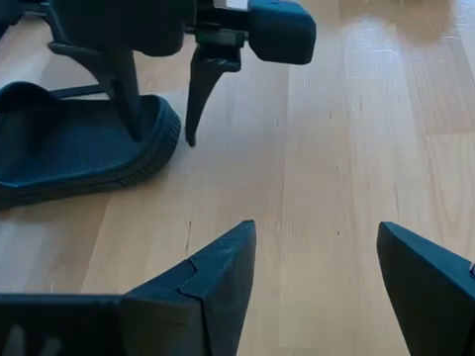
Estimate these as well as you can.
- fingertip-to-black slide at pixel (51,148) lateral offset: left: 20.8 centimetres
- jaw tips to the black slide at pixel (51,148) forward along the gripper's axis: 16.7 centimetres
